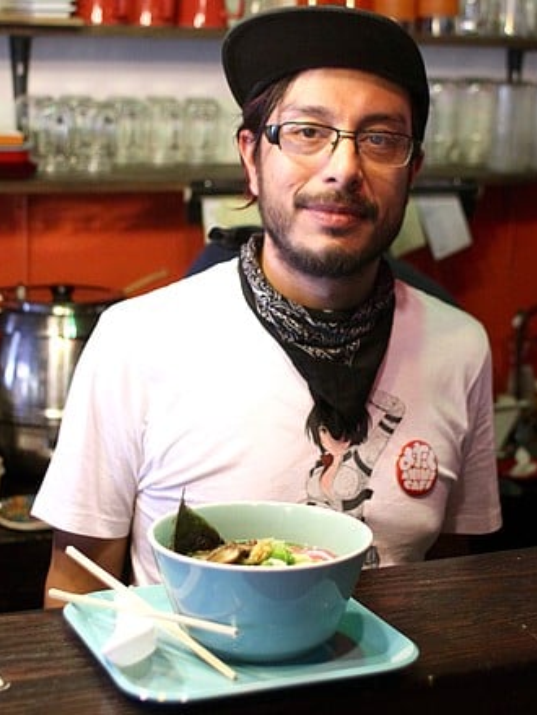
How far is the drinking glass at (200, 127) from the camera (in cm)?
392.8
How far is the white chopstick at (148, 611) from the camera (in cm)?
130.3
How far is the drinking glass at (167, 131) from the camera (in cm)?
388.7
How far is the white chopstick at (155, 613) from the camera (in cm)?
128.9
